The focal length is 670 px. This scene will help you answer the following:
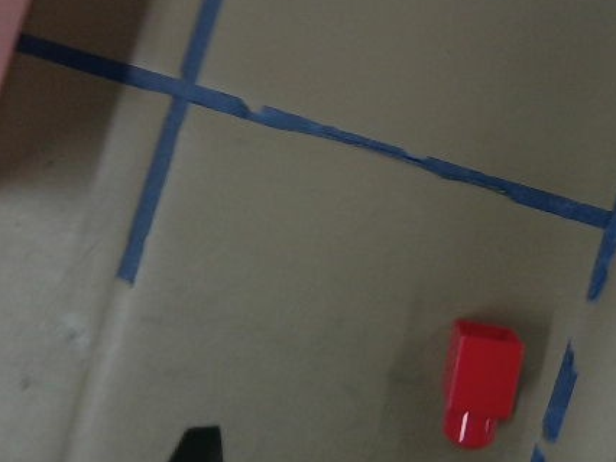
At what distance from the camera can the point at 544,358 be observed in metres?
0.344

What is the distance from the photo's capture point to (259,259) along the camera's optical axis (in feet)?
1.160

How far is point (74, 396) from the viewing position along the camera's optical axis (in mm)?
370

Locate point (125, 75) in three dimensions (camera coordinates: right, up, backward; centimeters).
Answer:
(-9.3, 8.0, -35.0)

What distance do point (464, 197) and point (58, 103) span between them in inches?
8.47

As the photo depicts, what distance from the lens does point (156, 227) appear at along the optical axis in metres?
0.357

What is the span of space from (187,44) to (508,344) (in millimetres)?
220

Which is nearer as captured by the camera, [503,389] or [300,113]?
[503,389]

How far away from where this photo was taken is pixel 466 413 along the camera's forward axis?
322 mm

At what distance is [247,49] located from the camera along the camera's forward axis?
34.3cm

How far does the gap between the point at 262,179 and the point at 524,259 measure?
0.466 feet

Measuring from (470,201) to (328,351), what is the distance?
0.354 feet

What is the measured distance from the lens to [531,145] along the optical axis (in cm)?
33.3

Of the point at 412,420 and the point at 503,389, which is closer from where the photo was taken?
the point at 503,389

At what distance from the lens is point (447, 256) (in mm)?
344

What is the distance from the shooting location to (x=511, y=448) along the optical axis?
0.350m

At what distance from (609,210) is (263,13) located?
0.673 ft

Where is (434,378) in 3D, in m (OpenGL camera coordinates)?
(0.067, -0.078, -0.351)

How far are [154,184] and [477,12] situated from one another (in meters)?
0.189

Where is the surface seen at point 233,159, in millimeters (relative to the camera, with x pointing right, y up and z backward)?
(-38, 37, -349)
